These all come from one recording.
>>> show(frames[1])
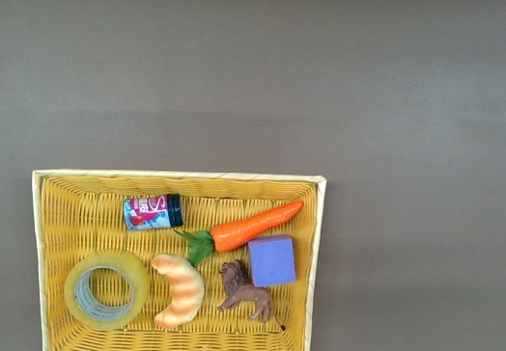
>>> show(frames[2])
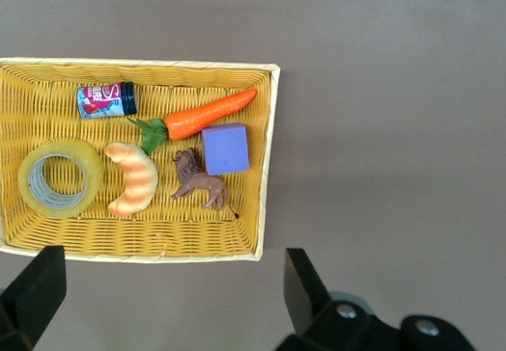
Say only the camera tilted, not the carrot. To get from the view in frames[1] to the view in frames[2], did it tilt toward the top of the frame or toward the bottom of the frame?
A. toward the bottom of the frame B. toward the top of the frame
A. toward the bottom of the frame
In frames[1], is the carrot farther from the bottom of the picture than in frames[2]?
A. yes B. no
B. no
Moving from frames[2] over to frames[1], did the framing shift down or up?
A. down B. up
B. up
